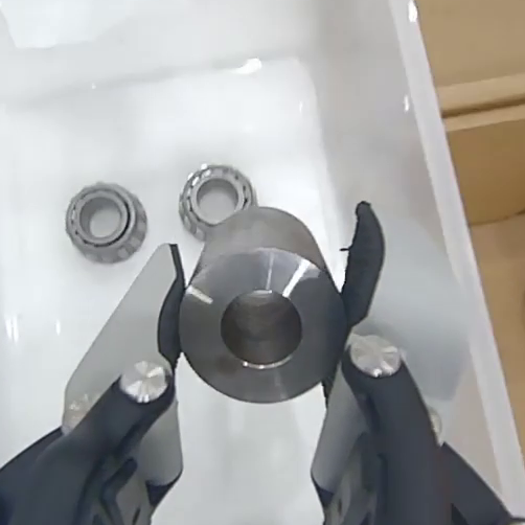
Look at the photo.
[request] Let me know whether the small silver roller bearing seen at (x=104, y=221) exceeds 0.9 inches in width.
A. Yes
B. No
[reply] A.
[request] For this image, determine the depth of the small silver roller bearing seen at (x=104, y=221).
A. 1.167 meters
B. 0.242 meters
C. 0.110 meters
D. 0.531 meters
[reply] B.
